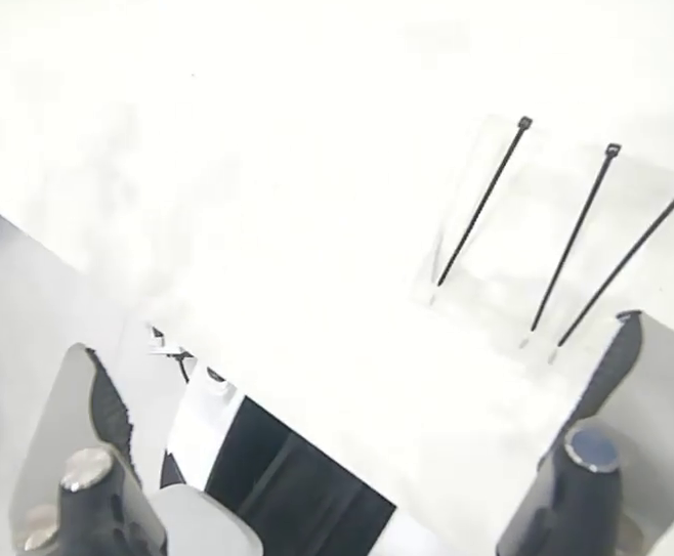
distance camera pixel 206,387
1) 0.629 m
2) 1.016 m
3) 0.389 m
2)
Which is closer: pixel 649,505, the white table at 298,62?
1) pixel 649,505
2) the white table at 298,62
1)
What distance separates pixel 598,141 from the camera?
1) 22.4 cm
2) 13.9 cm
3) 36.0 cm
1)
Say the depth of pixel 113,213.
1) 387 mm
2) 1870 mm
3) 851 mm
1)
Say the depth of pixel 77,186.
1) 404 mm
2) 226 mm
1)
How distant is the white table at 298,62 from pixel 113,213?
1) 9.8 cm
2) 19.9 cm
2)
